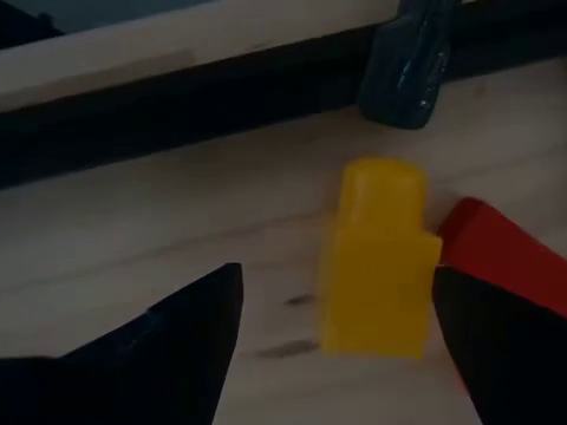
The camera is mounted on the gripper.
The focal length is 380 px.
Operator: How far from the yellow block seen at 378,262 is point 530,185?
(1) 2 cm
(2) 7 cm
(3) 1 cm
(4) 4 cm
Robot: (2)
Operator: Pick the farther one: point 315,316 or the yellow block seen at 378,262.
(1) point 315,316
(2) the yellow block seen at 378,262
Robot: (1)
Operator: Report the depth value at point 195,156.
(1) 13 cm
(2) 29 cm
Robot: (1)
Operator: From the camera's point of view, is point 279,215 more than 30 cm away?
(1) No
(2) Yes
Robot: (1)
